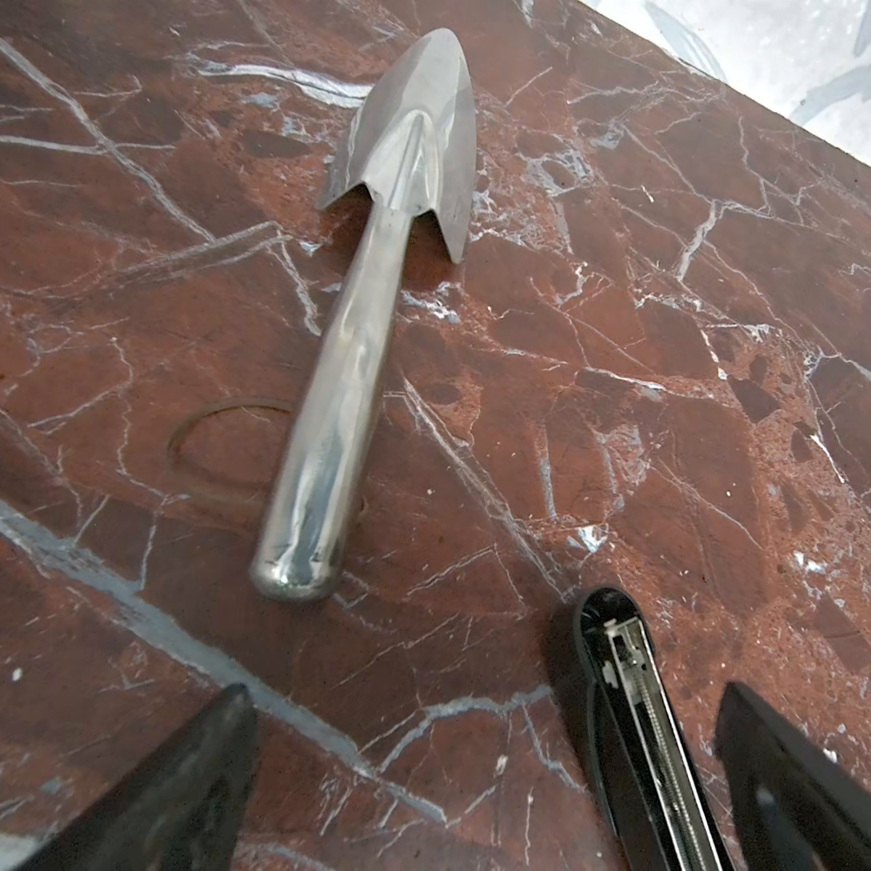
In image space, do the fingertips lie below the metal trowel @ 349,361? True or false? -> True.
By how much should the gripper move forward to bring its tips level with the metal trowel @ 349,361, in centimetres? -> 8.4 cm.
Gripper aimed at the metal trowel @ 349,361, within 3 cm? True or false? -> False.
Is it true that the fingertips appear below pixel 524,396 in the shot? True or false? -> True.
